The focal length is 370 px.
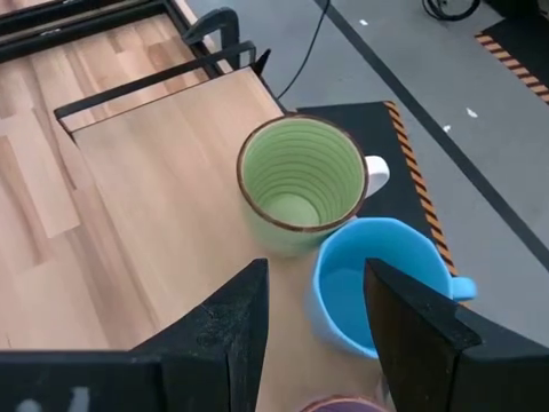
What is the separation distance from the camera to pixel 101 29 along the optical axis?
0.616 m

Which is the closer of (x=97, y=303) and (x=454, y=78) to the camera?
(x=97, y=303)

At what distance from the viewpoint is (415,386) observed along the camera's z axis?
0.073 m

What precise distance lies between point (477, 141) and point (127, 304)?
1.667 meters

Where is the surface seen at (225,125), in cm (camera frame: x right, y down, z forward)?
(-4.9, -8.2, 38.2)

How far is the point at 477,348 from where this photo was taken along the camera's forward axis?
0.057m

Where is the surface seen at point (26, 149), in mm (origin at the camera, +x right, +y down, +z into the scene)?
(-341, -78, 519)

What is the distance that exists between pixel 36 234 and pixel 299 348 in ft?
1.216

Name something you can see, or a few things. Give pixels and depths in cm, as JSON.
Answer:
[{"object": "smooth blue mug", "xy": [347, 291], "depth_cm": 31.5}, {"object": "ridged green mug", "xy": [302, 182], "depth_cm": 31.1}]

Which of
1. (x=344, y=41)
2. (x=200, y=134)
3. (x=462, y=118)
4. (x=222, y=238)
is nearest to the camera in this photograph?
(x=222, y=238)

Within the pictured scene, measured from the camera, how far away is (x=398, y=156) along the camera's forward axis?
61.26 inches

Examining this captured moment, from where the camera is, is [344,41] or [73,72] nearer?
[73,72]

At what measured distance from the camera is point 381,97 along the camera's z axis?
1.700m

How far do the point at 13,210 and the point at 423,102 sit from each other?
5.504 feet

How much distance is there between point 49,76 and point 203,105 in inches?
13.28

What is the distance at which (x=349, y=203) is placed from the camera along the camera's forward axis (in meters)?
0.256

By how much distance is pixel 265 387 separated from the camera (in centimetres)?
28.6

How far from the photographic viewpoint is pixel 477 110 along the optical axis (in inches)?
67.53
